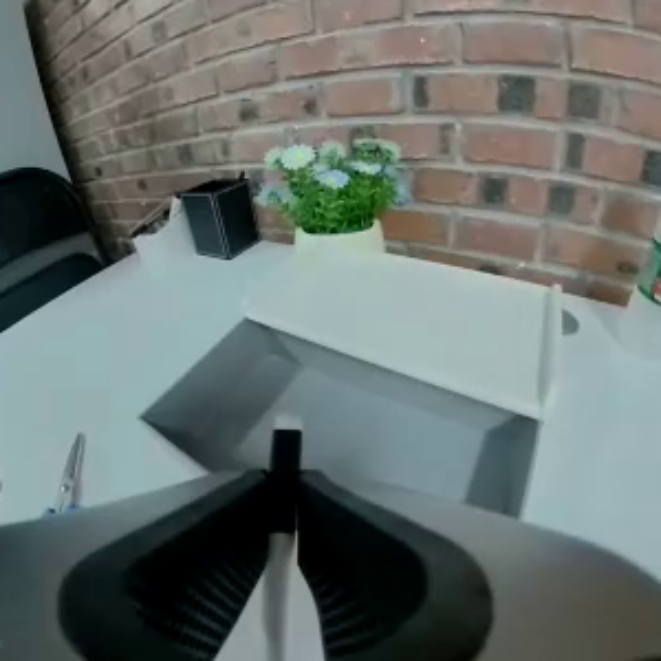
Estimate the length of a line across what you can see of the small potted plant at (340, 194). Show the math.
True size ≈ 19.2 cm
Edge pixels: (258, 197), (404, 192)
Size in pixels = sqrt((404 - 258)^2 + (197 - 192)^2) = 146 px
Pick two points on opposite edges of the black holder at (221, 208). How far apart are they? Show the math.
True size ≈ 10.9 cm
Edge pixels: (191, 228), (252, 210)
Size in pixels = sqrt((252 - 191)^2 + (228 - 210)^2) = 64 px
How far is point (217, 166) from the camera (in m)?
0.575
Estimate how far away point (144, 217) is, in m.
0.779
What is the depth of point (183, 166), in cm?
61.9
